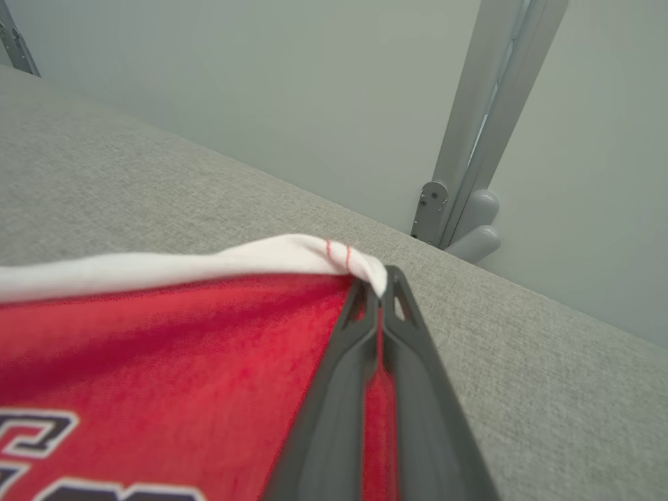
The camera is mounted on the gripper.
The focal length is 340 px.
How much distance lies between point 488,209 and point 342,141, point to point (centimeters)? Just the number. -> 20.0
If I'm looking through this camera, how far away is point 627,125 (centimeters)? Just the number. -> 27.3
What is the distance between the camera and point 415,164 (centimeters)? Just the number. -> 40.5
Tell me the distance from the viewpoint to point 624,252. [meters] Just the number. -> 0.332
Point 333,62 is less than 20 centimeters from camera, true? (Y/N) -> N
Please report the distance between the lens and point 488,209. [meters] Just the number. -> 0.386
